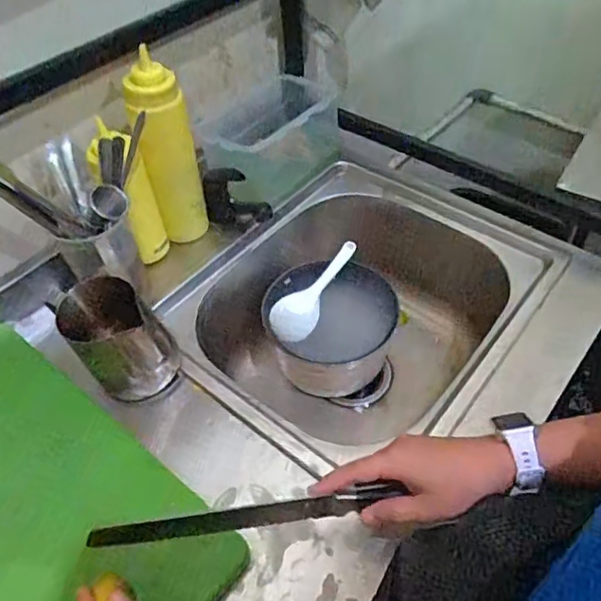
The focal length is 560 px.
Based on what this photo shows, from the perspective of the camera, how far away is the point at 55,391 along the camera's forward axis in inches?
22.14

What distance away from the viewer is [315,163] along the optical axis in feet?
2.577

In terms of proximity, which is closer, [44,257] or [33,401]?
[33,401]

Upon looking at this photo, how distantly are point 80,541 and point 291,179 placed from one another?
500 millimetres

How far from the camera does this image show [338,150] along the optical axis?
81.0cm

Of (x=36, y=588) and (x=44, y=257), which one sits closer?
(x=36, y=588)

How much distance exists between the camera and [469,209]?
0.728 metres

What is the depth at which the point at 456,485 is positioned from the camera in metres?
0.409

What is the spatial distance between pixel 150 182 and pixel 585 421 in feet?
1.665

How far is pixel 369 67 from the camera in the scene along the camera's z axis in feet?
4.640

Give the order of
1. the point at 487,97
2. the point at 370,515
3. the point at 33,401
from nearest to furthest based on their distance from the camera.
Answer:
the point at 370,515 → the point at 33,401 → the point at 487,97

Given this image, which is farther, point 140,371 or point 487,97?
point 487,97

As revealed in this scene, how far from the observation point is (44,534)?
1.577 feet

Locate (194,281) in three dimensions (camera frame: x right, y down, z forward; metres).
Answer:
(-0.131, -0.024, 0.695)

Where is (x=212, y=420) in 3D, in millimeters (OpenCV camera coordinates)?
(-88, 120, 562)

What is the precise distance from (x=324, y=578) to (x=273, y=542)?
2.00 inches

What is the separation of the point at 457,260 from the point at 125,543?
20.64 inches

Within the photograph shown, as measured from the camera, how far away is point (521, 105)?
1.258 m

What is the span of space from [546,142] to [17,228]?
45.11 inches

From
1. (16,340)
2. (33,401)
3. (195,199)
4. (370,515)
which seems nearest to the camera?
(370,515)

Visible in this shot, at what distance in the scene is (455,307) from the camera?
30.90 inches

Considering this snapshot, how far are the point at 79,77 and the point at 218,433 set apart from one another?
0.392 metres

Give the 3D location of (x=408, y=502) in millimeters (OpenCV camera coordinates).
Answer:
(82, 152, 424)
